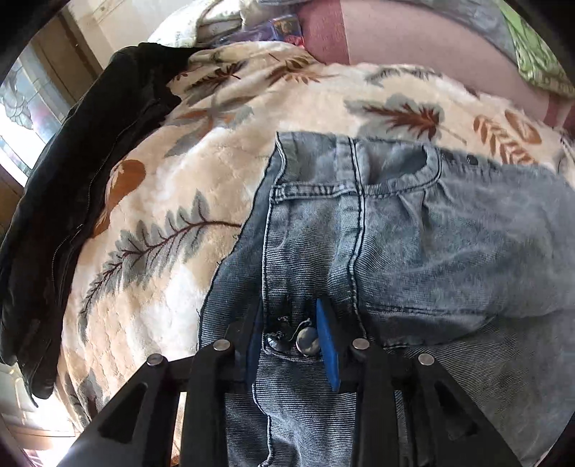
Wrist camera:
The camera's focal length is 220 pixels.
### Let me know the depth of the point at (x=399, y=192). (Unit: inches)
5.7 in

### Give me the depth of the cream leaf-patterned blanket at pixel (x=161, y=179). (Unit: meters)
0.210 m

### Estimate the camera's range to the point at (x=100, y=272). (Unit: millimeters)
174 mm

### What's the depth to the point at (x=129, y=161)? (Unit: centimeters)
20.8 cm

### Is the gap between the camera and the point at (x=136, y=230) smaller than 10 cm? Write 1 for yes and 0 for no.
0

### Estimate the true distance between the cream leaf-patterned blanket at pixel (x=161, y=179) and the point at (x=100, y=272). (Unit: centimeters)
12.5 cm

